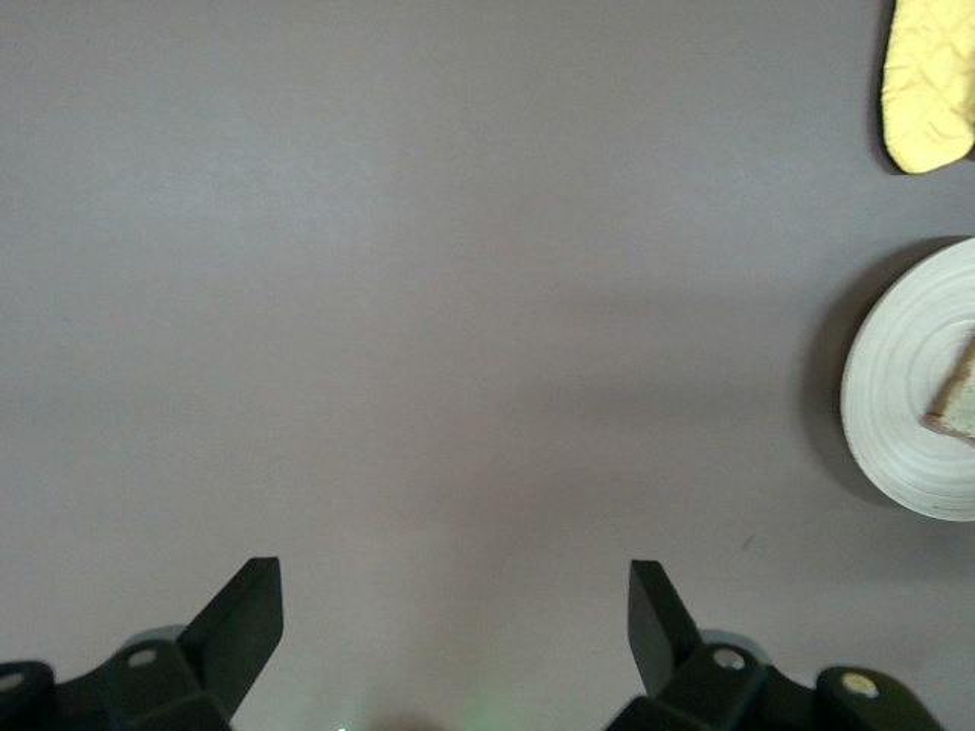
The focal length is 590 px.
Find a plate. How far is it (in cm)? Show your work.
Pixel: (916, 334)
Opposite edges: (907, 271), (907, 507)
Apparent size = 507 − 271 = 236 px
Actual size ≈ 24.7 cm
Depth = focal length × actual size / apparent size = 590 × 24.7 / 236 = 61.8 cm
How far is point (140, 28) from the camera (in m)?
0.519
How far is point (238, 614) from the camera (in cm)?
12.6
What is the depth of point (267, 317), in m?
0.579
